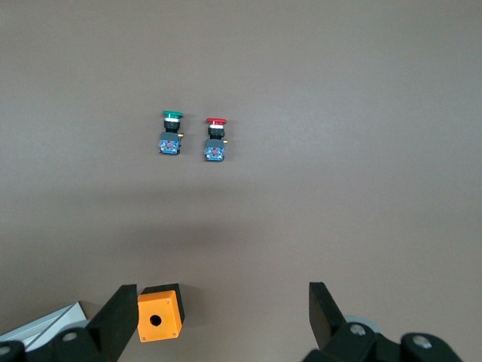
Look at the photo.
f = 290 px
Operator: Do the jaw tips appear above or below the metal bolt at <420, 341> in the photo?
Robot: above
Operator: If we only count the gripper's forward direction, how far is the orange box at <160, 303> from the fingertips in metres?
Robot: around 0.349m
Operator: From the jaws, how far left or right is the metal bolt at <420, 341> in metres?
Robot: right 0.068m
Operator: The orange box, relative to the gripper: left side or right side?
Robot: left
